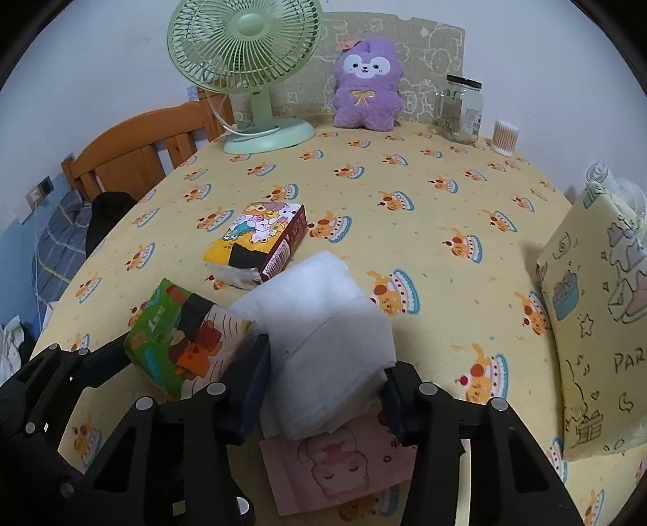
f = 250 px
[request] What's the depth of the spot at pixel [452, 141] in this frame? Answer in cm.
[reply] Approx. 38.7cm
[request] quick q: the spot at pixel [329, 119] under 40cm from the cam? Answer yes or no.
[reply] No
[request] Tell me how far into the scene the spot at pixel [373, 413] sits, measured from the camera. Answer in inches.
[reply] Approx. 4.3in
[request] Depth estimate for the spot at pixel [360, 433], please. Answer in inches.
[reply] Approx. 4.0in
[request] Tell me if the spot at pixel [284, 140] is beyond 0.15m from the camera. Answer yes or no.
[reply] Yes
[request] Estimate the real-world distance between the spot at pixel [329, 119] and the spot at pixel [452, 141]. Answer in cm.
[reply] Approx. 27.0cm
